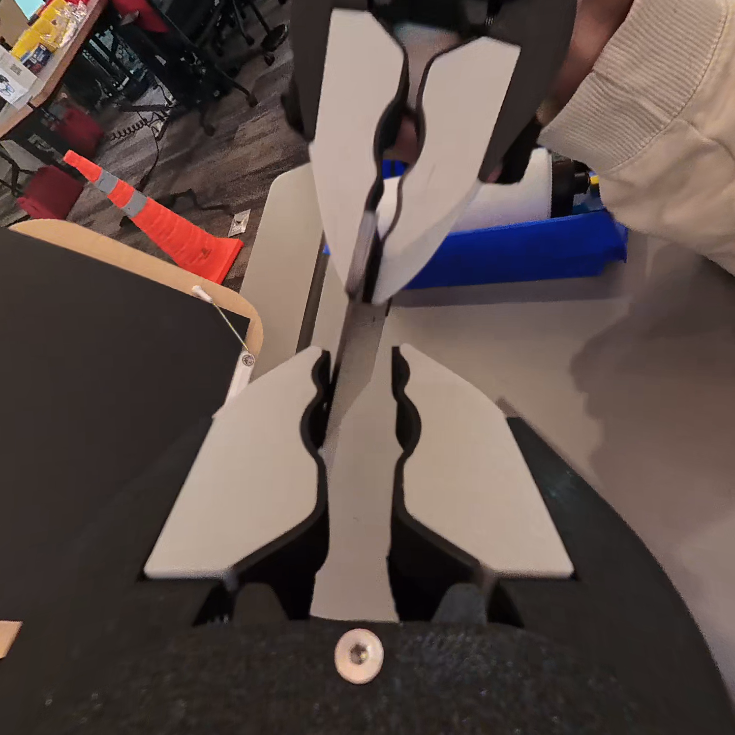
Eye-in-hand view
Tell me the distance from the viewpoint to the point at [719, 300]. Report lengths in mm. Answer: approx. 342mm
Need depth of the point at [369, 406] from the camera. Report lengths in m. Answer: approx. 0.466m
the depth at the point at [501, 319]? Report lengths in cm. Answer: approx. 43.2cm
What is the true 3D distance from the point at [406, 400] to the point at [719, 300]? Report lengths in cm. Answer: approx. 38.3cm
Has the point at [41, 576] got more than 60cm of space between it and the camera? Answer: no
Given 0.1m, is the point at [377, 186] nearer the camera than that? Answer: no
